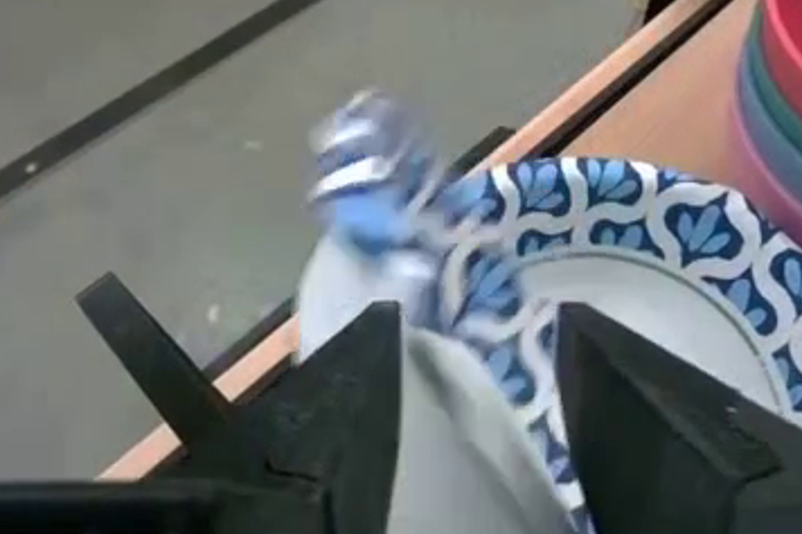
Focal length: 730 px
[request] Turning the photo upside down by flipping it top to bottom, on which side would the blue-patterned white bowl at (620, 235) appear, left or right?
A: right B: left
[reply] A
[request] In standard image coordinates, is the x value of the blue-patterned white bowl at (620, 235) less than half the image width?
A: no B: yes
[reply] A
